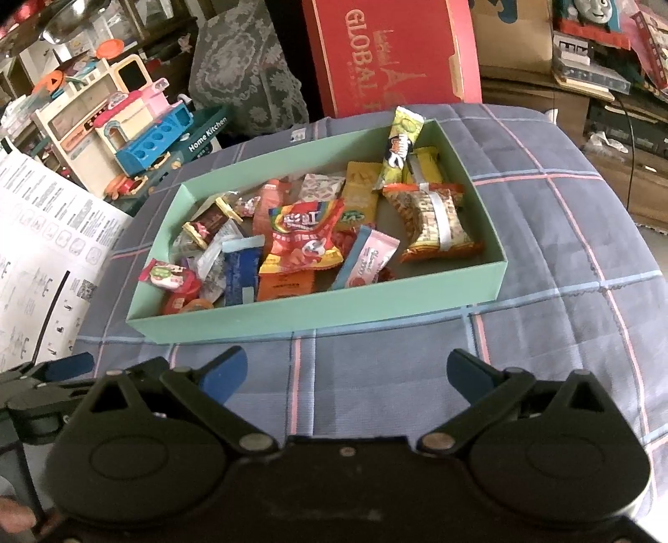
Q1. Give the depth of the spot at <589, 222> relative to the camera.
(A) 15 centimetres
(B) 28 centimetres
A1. B

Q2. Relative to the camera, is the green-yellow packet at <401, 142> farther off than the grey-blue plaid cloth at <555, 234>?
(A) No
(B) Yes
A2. B

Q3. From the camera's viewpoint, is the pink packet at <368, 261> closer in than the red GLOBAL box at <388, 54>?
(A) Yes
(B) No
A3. A

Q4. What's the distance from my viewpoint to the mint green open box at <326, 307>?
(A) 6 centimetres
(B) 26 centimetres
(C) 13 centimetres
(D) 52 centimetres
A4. B

